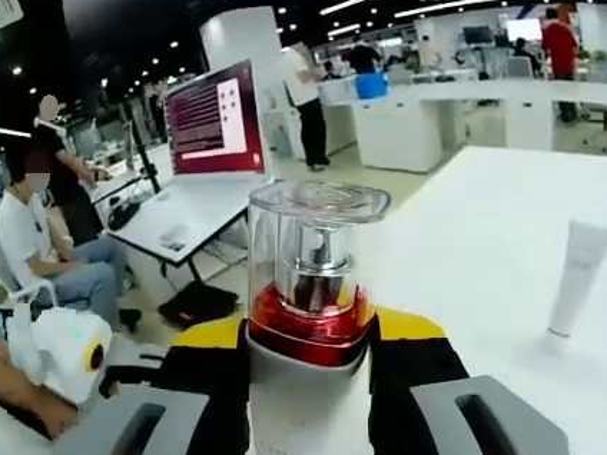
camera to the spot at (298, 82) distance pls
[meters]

3.109 meters

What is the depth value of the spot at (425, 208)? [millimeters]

707 millimeters

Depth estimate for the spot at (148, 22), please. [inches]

17.2 inches

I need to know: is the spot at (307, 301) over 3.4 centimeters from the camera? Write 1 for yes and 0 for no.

1

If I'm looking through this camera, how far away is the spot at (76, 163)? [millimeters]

1596 millimeters

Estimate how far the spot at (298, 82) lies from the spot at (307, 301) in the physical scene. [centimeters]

344.0 centimeters

